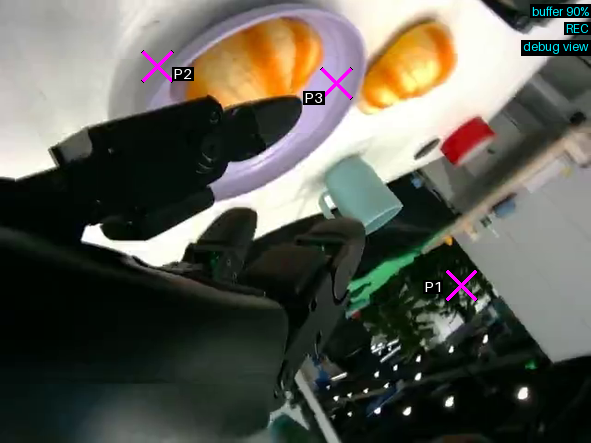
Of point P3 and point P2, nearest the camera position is point P2.
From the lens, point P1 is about 3897 millimetres away.
